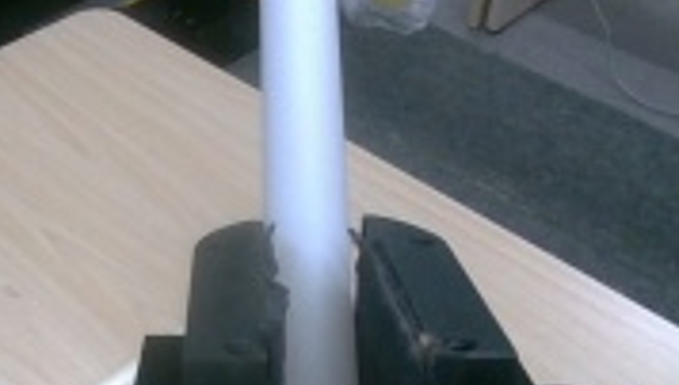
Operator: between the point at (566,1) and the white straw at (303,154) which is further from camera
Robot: point at (566,1)
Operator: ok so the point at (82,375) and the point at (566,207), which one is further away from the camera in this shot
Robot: point at (566,207)
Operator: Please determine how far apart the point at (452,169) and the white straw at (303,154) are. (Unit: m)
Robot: 1.37
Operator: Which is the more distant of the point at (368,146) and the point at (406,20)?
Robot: point at (406,20)
